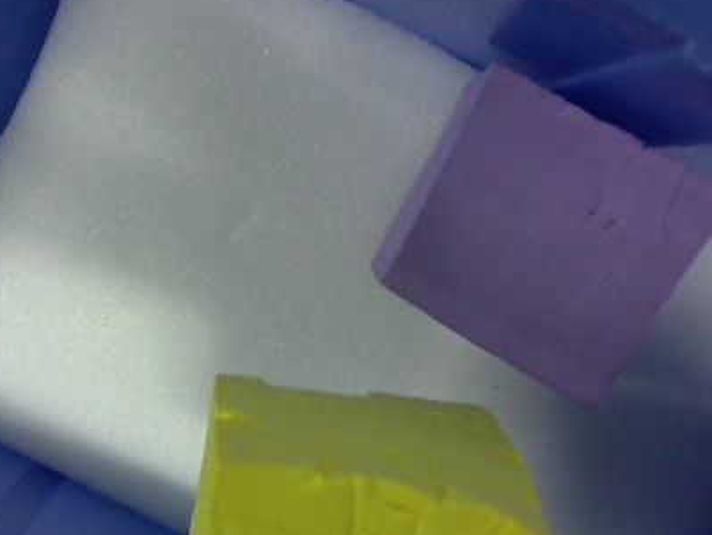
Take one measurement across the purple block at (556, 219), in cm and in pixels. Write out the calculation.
True size ≈ 5.6 cm
Opposite edges: (486, 348), (609, 126)
Size in pixels = √((609 − 486)² + (348 − 126)²) = 254 px
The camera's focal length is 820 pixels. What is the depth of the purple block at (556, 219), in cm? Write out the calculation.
Depth = focal length × true size ÷ size in pixels = 820 × 5.6 ÷ 254 = 18.1 cm
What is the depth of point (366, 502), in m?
0.131
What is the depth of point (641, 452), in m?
0.252
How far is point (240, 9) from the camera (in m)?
0.235
